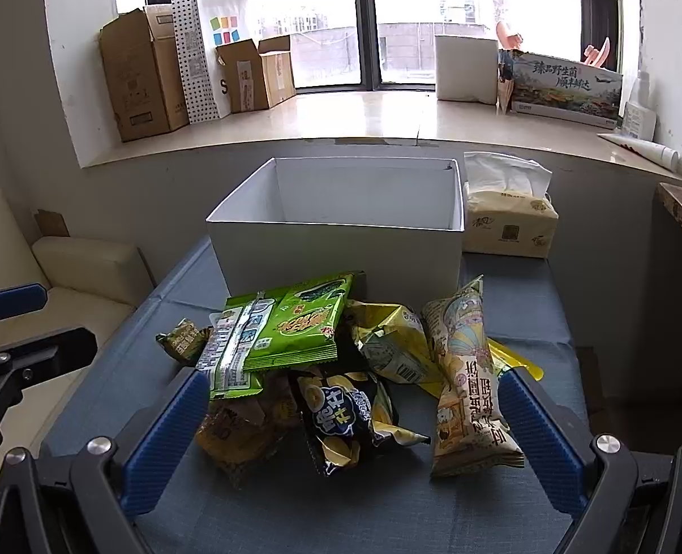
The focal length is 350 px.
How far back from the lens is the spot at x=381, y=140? Roughly 21.6 in from the viewpoint.
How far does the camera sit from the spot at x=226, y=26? 31.6 in from the camera.
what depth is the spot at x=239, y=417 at It's 11.4 in away.
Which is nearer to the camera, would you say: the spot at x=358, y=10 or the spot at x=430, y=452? The spot at x=430, y=452 is closer to the camera.
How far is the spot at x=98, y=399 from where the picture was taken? 12.9 in from the camera.
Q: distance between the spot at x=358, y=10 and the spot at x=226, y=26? Roughly 15.8 in in a straight line.
